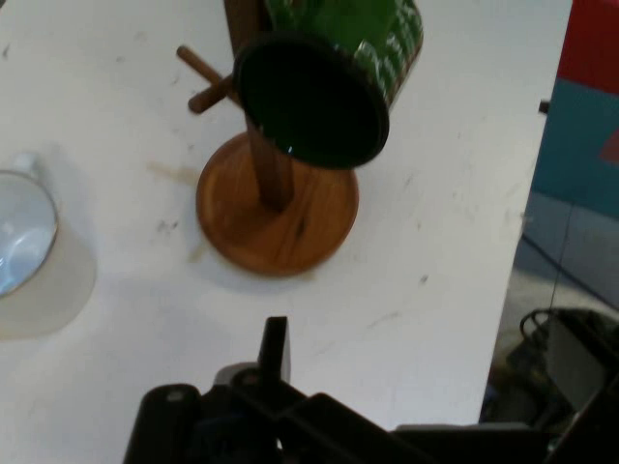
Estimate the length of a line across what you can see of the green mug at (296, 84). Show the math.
Physical size ≈ 9.1 cm
Edge pixels: (235, 84), (402, 84)
Size in the image = 402 − 235 = 167 px
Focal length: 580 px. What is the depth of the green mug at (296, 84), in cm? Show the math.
Depth = focal length × physical size / size in the image = 580 × 9.1 / 167 = 31.6 cm
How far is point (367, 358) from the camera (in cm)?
48.3
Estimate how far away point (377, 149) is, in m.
0.314
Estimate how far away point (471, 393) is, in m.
0.469
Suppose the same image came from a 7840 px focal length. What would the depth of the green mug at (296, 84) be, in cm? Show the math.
Depth = focal length × physical size / size in the image = 7840 × 9.1 / 167 = 427.2 cm
